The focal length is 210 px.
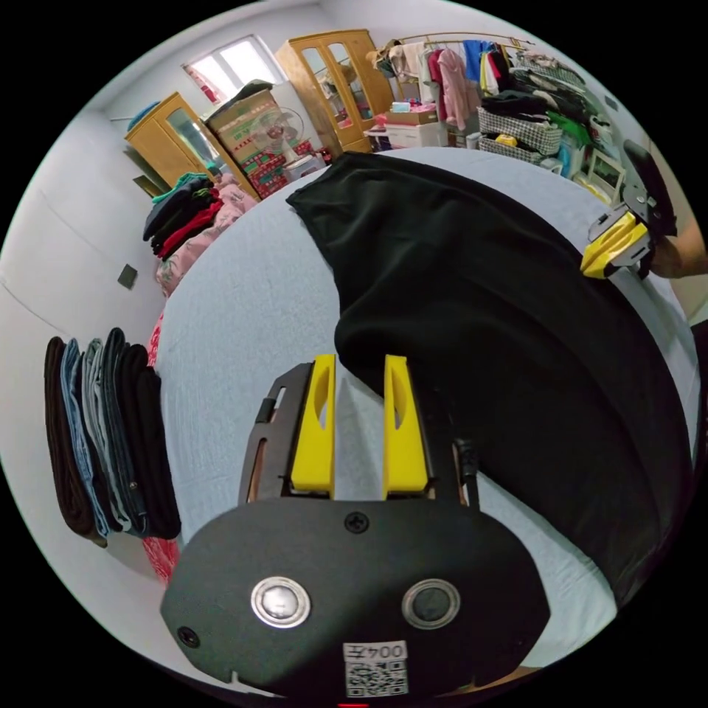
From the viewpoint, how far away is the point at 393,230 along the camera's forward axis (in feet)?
0.684

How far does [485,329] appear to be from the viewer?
0.148 m

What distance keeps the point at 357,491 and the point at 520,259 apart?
0.265m

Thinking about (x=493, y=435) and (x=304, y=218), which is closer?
(x=493, y=435)

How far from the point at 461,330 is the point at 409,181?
261 millimetres

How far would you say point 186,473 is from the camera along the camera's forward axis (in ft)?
0.674

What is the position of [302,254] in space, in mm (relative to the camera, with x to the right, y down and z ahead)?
(-75, -146, 257)

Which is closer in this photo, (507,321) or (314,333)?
(507,321)

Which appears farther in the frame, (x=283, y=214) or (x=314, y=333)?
(x=283, y=214)

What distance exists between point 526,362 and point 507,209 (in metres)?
0.201

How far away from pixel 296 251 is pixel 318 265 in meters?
0.060

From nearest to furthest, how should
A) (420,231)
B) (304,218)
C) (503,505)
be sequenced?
1. (503,505)
2. (420,231)
3. (304,218)

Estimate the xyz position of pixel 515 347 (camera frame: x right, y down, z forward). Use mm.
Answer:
(126, -10, 136)

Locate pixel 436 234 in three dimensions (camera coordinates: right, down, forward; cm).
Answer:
(8.6, -13.6, 19.0)

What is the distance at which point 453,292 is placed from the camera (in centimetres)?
16.6

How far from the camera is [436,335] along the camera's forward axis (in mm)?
155

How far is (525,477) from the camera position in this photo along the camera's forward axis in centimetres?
10.7

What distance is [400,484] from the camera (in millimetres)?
61

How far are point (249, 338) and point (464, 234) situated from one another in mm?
276

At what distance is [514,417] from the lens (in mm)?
123

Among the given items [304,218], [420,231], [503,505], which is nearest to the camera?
[503,505]

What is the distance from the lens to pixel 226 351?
24.3cm

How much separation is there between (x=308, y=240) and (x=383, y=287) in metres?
0.164
